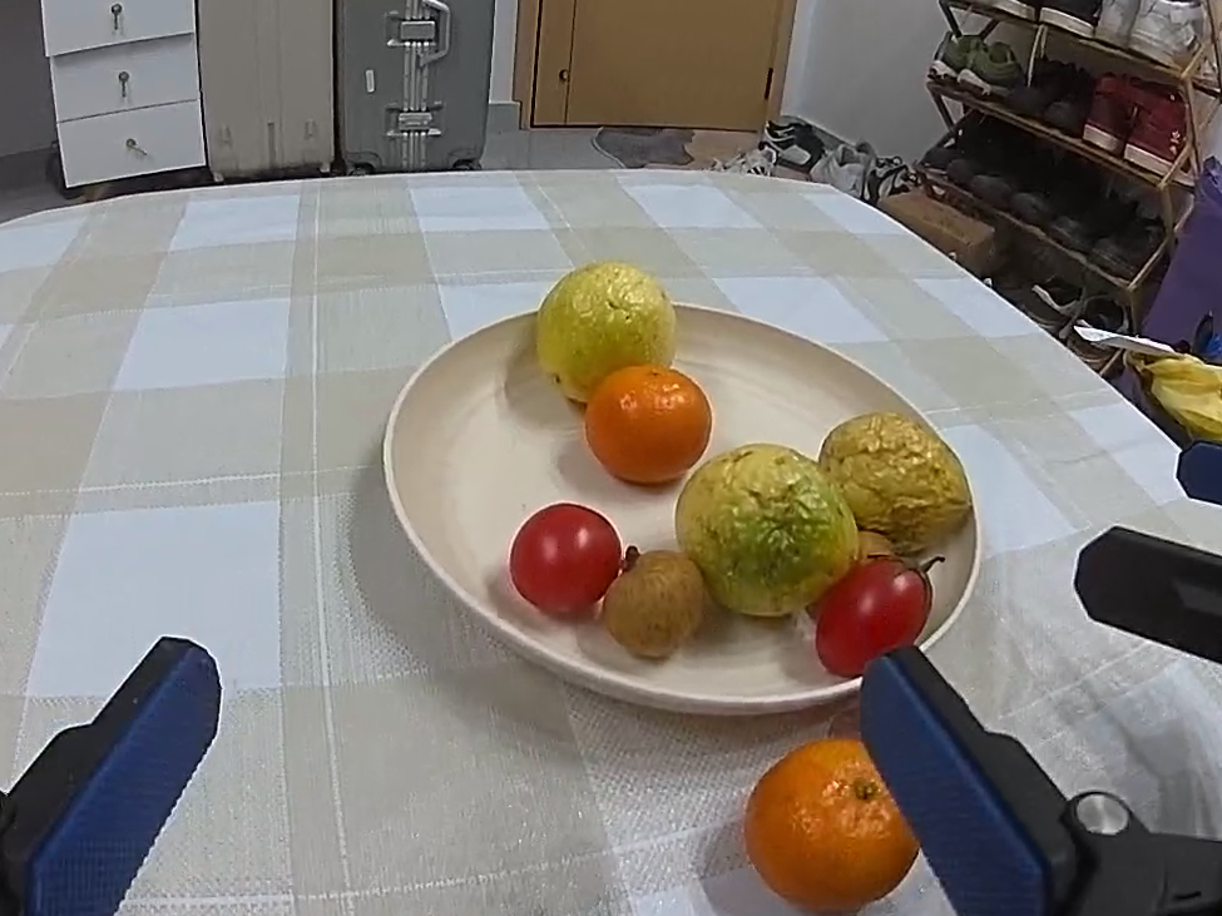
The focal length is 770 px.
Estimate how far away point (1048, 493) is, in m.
0.311
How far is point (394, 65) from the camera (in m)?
1.692
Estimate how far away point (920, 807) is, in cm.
8.1
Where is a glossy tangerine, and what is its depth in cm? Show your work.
Location: (646, 424)
Edges: (627, 484), (666, 368)
Size in pixels = sqrt((666 - 627)^2 + (484 - 368)^2) = 122 px
Real size: about 4.4 cm
Depth = focal length * real size / size in pixels = 770 * 4.4 / 122 = 27.8 cm
